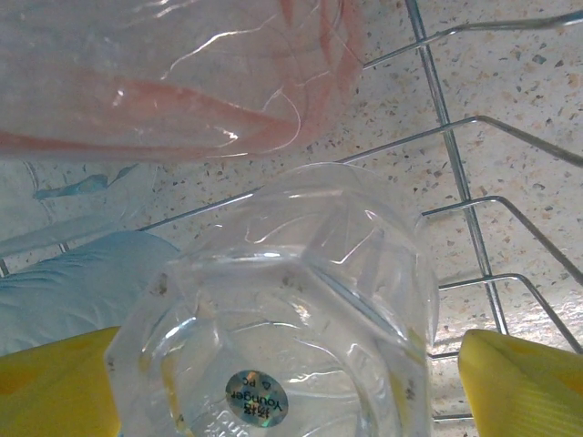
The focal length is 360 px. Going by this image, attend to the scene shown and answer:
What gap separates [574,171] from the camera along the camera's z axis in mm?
147

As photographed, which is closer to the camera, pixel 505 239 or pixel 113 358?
pixel 113 358

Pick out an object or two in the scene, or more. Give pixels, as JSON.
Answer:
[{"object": "clear cup", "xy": [301, 272]}]

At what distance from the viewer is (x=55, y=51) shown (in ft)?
0.60

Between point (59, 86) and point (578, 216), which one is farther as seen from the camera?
point (59, 86)

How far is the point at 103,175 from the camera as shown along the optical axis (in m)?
0.20

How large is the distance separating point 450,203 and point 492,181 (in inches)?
0.77

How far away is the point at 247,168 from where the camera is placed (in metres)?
0.18

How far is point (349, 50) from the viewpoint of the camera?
15.7cm

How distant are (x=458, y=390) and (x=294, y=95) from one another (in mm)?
166

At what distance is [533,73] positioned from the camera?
0.14 metres

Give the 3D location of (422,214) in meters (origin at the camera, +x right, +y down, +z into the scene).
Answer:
(0.060, -0.002, 0.164)

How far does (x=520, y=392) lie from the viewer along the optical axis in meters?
0.07

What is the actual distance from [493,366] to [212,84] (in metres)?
0.16

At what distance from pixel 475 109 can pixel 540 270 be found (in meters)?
0.08

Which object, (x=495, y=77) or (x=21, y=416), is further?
(x=495, y=77)

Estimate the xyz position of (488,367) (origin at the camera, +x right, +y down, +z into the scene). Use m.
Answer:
(0.045, 0.034, 0.080)

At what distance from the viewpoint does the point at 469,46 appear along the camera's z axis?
0.15 meters
